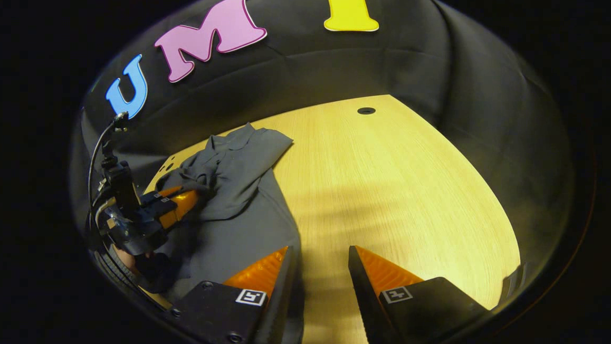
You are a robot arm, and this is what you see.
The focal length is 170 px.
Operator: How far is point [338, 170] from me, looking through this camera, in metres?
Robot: approx. 0.303 m
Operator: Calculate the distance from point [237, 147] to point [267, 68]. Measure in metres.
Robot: approx. 0.296 m
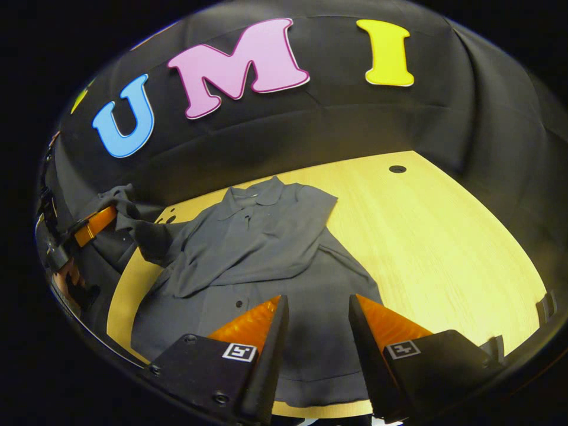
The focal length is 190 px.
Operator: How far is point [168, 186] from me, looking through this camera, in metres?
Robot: approx. 0.677 m
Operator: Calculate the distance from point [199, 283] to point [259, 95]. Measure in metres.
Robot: approx. 0.539 m
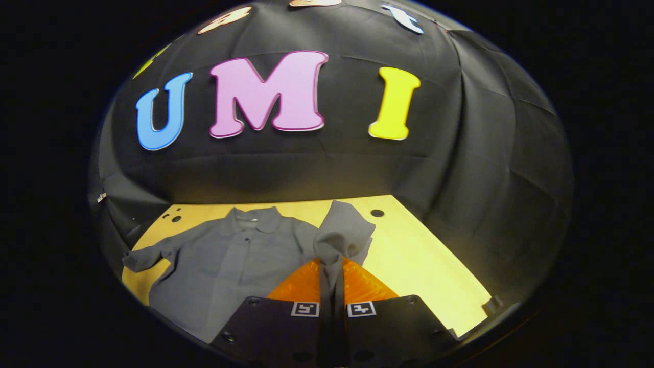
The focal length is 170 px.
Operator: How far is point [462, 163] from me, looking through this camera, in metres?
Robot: approx. 0.513 m
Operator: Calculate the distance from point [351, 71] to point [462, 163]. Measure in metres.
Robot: approx. 0.585 m
